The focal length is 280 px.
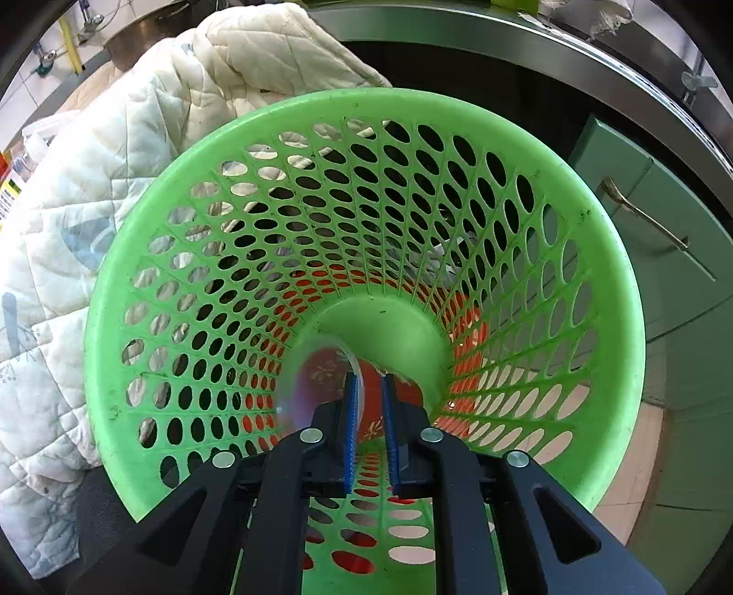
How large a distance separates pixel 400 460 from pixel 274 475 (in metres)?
0.036

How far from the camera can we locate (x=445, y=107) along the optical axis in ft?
0.415

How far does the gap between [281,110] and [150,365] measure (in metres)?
0.175

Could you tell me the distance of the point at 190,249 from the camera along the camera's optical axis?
0.514ft

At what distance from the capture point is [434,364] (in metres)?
0.297

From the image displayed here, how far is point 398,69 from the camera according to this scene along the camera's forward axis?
15.5 cm

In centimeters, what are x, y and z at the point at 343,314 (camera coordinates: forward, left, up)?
(32.1, 2.5, -0.4)

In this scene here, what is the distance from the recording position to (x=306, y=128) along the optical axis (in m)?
0.151

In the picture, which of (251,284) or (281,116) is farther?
(251,284)

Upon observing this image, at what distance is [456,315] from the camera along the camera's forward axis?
27.0cm

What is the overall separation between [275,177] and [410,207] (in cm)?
10.6

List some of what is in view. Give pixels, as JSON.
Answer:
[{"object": "red clear-lidded cup", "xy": [321, 389]}, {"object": "green mesh basket", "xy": [609, 293]}]

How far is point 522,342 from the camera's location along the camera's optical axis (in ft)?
0.543

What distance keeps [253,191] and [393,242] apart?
13.2 centimetres

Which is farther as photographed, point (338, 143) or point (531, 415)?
point (338, 143)

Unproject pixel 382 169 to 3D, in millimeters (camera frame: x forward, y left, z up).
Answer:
(182, -12, 100)

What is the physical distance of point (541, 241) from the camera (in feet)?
0.443

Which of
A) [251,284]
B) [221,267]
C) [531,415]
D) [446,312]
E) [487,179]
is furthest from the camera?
[446,312]
